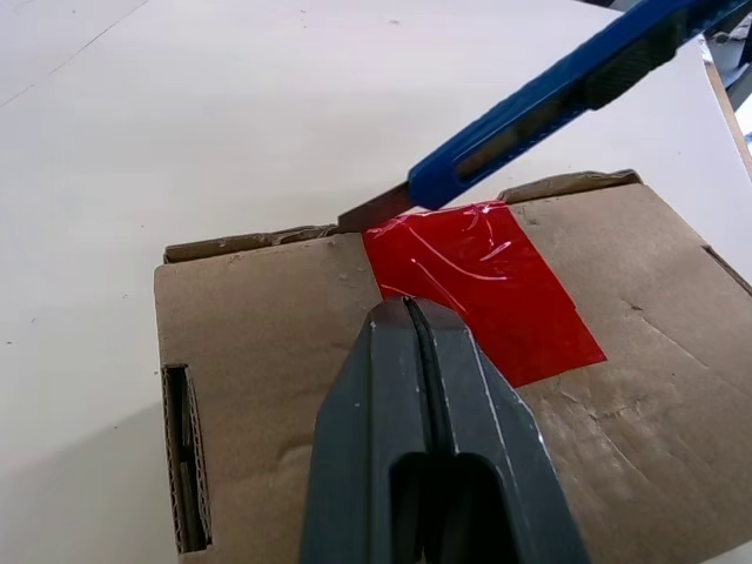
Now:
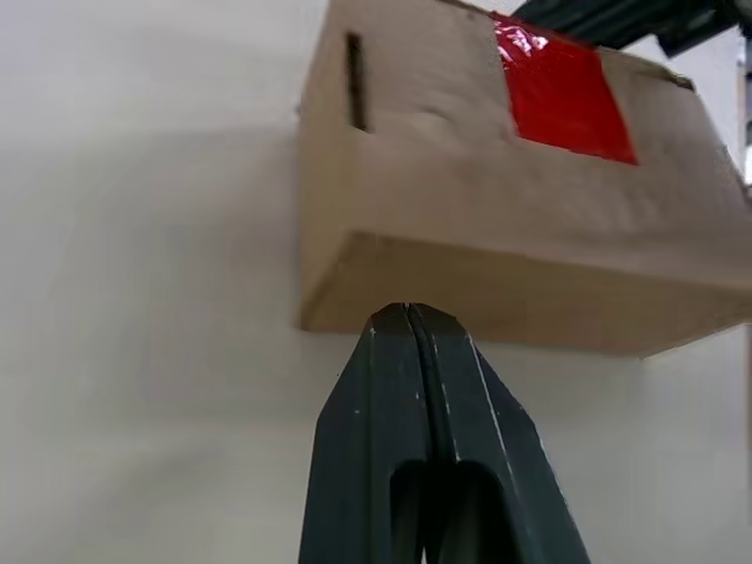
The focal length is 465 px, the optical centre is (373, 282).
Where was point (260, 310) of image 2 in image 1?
out of view
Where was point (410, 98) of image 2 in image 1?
[265, 433]
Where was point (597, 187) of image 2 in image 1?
[558, 462]
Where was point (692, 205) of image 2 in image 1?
[705, 418]
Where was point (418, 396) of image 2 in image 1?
on the gripper
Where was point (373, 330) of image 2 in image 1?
on the gripper
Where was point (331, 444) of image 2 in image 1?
on the gripper
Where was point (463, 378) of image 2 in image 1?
on the gripper
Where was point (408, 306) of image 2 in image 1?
on the gripper
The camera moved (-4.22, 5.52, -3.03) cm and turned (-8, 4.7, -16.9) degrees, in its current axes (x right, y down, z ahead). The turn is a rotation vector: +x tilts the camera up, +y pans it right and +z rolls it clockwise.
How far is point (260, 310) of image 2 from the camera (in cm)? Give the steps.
Match in image 1: out of view, so can't triangulate
Estimated depth: about 13.1 cm
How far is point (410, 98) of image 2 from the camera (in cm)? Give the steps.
Match in image 1: (265, 433)
Lens distortion: small
Corrected for the turn = (265, 433) rotated by (8, -4.7, 16.9) degrees = (198, 325)
Shift in y = 325 - 98 = 227 px
Pixels from centre = 325 - 282 = 43 px
Depth = (focal length * move down - pixels from centre * move ahead) / shift = (465 * 5.52 - 43 * (-3.03)) / 227 = (2566.8 - (-130.29)) / 227 = 2697.09 / 227 = 11.9 cm
